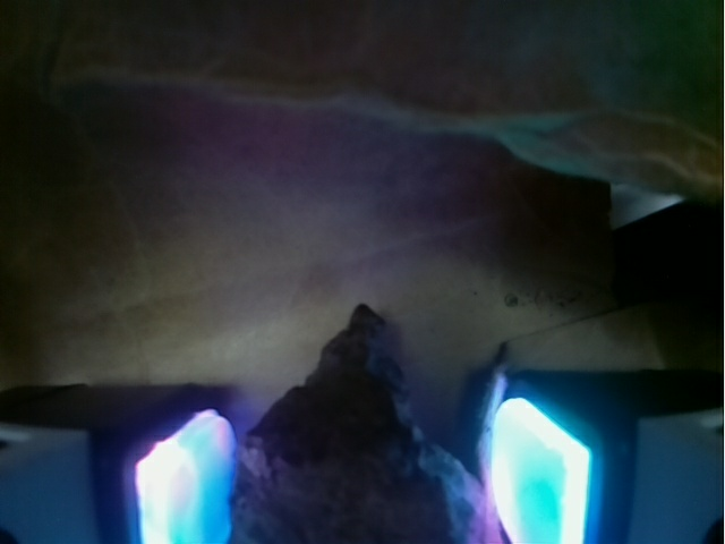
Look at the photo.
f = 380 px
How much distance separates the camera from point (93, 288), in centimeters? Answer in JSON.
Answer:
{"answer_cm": 6.4}
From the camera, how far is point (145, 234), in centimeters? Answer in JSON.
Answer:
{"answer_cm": 6.4}
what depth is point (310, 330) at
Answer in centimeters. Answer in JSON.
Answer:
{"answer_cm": 6.7}
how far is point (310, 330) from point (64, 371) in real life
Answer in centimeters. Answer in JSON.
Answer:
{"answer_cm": 4.5}
